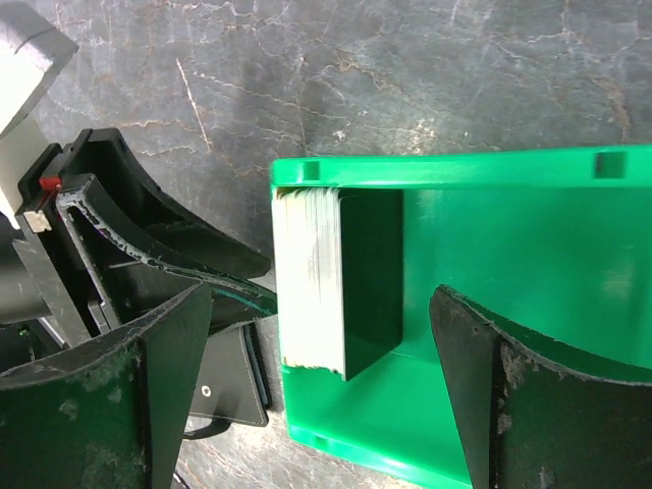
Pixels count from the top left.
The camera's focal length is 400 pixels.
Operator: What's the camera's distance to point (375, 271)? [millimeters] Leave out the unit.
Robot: 191
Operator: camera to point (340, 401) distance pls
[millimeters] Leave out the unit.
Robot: 182
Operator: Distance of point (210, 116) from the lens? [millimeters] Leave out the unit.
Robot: 267
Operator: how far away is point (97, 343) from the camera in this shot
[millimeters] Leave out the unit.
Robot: 92
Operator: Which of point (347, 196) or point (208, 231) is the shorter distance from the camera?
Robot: point (347, 196)
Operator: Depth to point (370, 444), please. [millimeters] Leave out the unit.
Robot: 158
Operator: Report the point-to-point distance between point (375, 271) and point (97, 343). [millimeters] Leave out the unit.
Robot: 126
